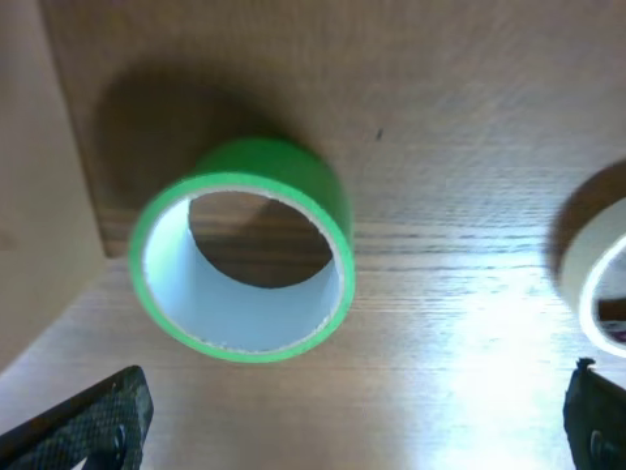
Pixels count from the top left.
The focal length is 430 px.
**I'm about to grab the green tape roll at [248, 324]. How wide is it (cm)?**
8.6 cm

